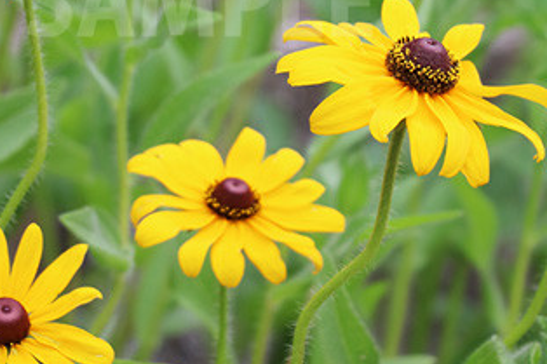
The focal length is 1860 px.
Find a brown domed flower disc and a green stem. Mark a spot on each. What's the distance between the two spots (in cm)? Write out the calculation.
Brown domed flower disc: at (422, 65), depth ≈ 38.9 cm
Green stem: at (312, 310), depth ≈ 40.7 cm
Gap across the image ≈ 5.9 cm
Depth gap = 40.7 - 38.9 = 1.8 cm
Straight-line distance = √(gap across the image² + depth gap²) = √(5.9² + 1.8²) = 6.2 cm
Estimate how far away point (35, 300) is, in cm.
40.3
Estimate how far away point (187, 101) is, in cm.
51.8
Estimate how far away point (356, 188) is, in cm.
54.3
